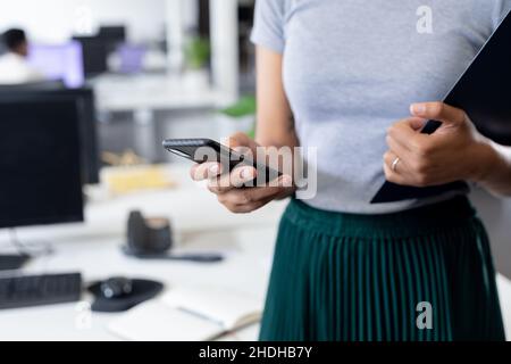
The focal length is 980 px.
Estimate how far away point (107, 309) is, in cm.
246.0
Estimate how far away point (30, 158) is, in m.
2.77
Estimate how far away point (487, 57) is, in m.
1.70
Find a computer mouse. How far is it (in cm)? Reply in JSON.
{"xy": [116, 288], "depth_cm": 252.3}
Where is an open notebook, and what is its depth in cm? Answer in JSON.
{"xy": [189, 316], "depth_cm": 238.3}
